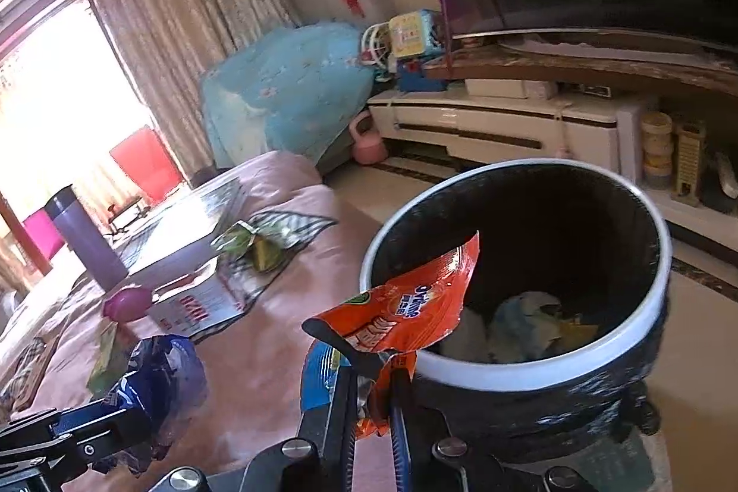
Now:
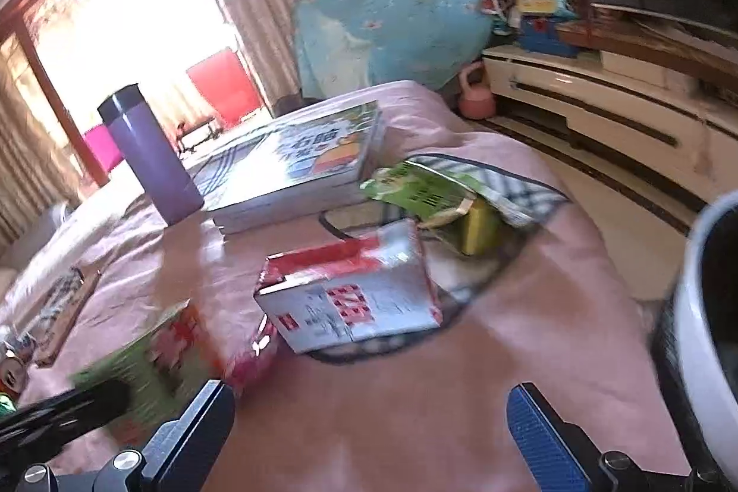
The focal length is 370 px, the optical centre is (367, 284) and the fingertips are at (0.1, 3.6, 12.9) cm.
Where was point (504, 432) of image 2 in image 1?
[261, 354]
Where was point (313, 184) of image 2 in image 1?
[189, 247]
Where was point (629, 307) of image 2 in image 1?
[344, 279]
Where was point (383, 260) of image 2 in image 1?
[201, 279]
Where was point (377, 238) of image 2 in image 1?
[202, 269]
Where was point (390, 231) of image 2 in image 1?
[208, 264]
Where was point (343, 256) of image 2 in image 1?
[187, 282]
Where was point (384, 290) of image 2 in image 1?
[207, 296]
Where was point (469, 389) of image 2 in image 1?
[250, 338]
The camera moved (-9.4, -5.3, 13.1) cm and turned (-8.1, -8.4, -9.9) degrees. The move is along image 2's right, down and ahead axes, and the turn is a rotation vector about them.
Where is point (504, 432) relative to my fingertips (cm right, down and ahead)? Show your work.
Match in image 1: (261, 354)
Lens distortion: too large to triangulate
Depth by eye: about 12.7 cm
Right of the camera: about 5.3 cm
Down from the camera: about 5.7 cm
From the fingertips = (right, down, depth) - fingertips = (5.3, 5.7, 12.7) - (0.1, 3.6, 12.9) = (5.2, 2.1, -0.2) cm
Between the fingers? no
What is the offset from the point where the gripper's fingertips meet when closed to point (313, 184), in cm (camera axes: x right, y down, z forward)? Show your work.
Match in image 1: (189, 247)
Lens distortion: too large to triangulate
Depth by eye: about 28.8 cm
Right of the camera: about -4.3 cm
Down from the camera: about -8.1 cm
From the fingertips = (right, down, depth) - fingertips = (-4.3, -8.1, 28.8) - (0.1, 3.6, 12.9) = (-4.4, -11.7, 15.9) cm
Between the fingers? no
